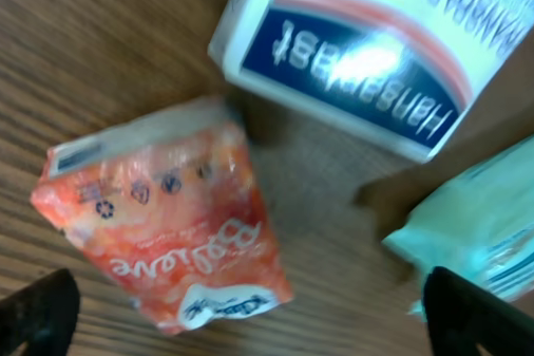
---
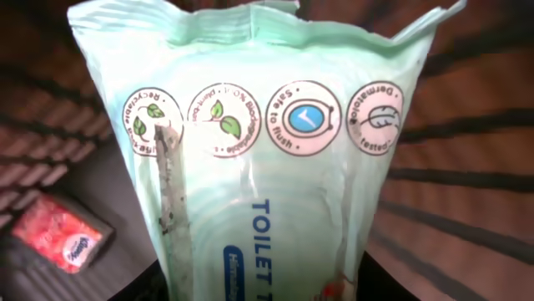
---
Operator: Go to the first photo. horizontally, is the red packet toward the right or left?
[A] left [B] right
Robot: A
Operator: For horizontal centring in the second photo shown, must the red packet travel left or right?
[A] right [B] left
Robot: A
